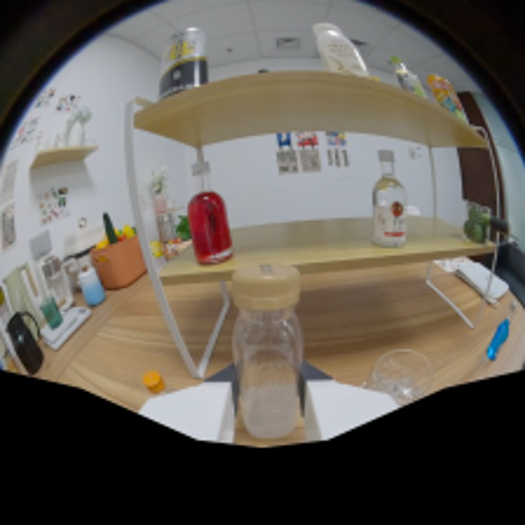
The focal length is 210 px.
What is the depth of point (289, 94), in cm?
14.4
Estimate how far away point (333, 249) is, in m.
0.191
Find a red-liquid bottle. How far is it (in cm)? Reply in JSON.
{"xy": [207, 209], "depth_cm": 17.5}
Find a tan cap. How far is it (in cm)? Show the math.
Pixel: (258, 287)
Opposite edges: (233, 288), (298, 288)
Size in the image = 298 - 233 = 65 px
True size ≈ 2.9 cm
Depth = focal length · true size / size in the image = 210 · 2.9 / 65 = 9.4 cm
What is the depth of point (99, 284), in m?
0.481
